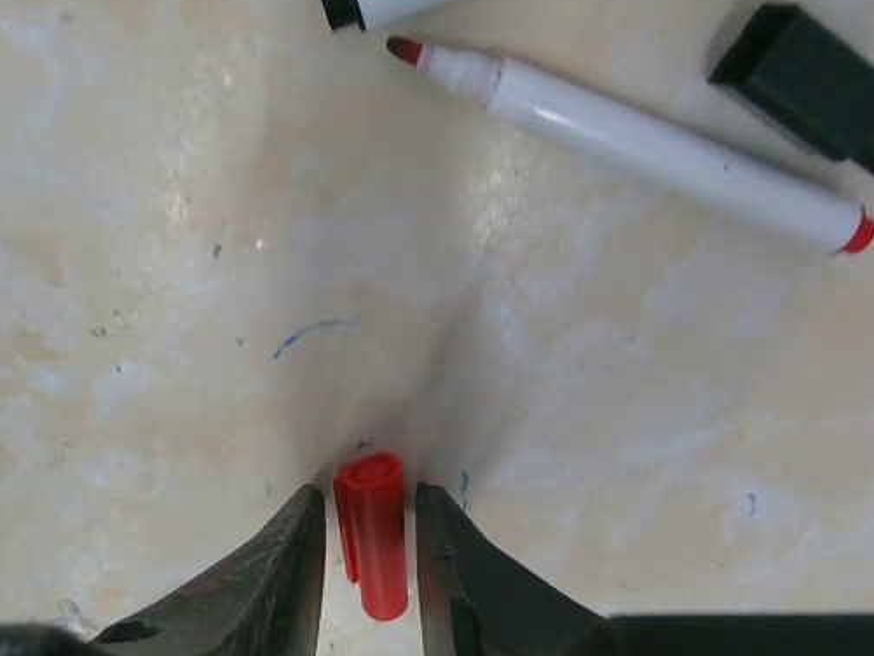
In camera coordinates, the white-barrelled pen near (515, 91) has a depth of 10 centimetres.
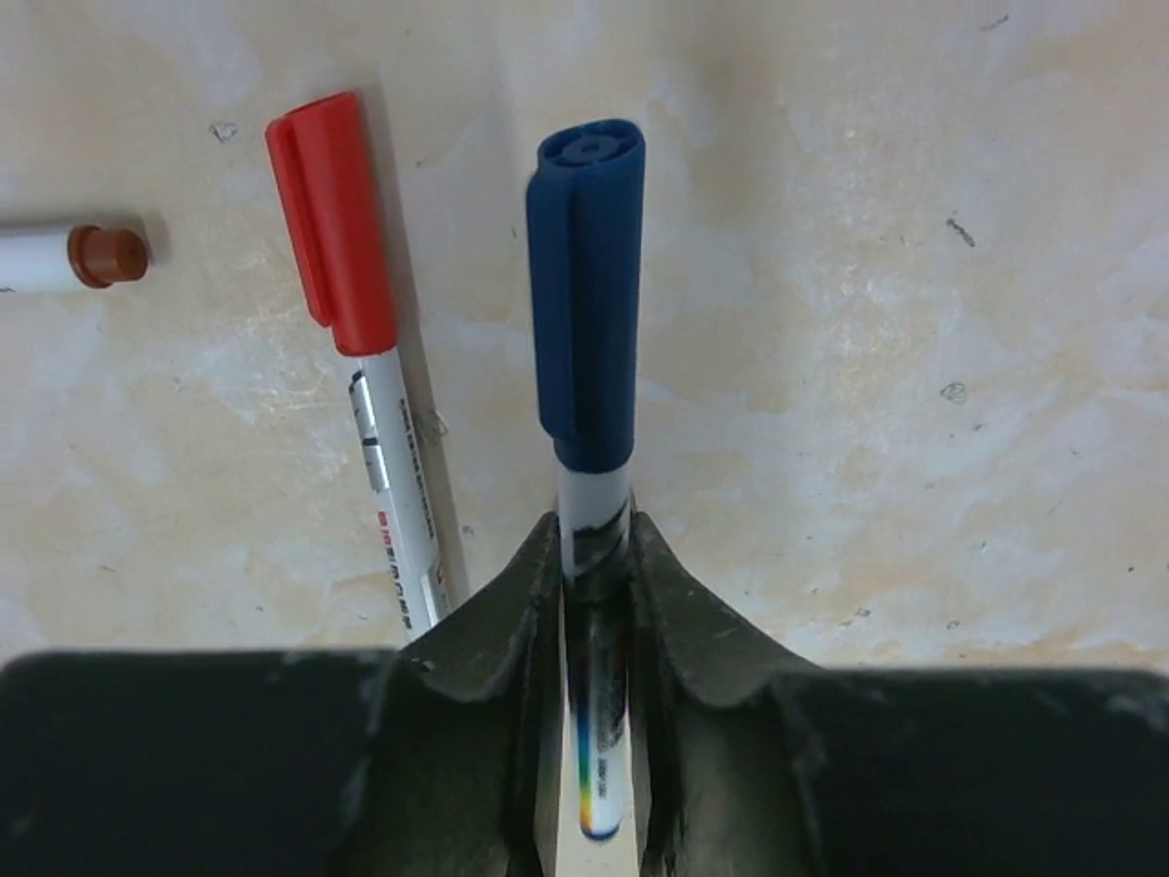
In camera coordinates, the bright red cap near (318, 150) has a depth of 11 centimetres.
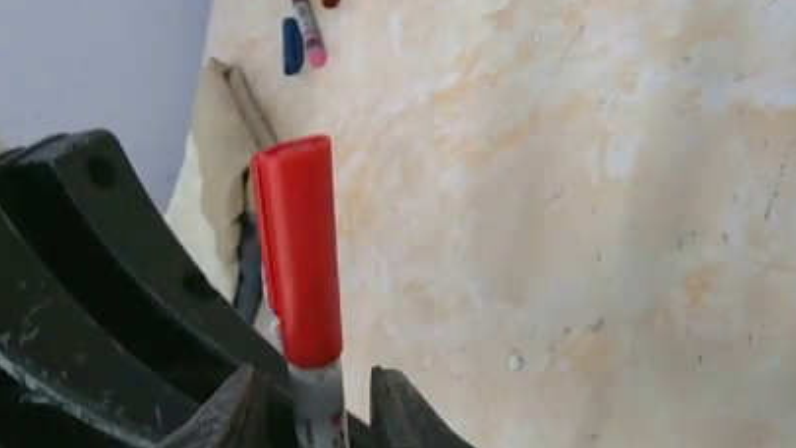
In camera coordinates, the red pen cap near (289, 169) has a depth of 12 centimetres.
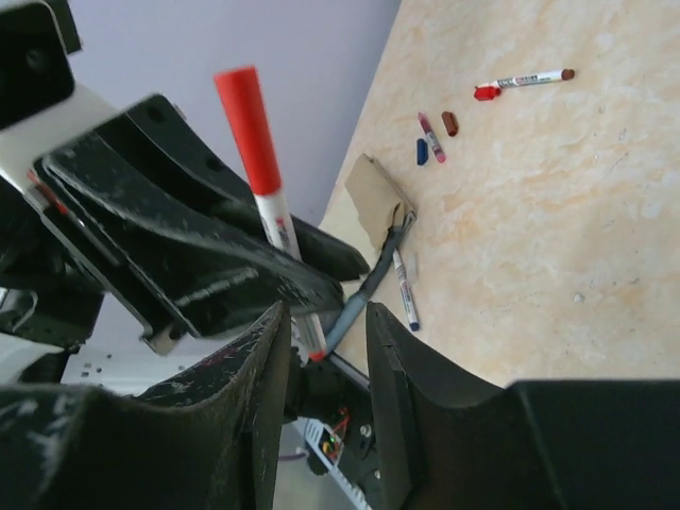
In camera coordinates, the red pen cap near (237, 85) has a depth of 12 centimetres.
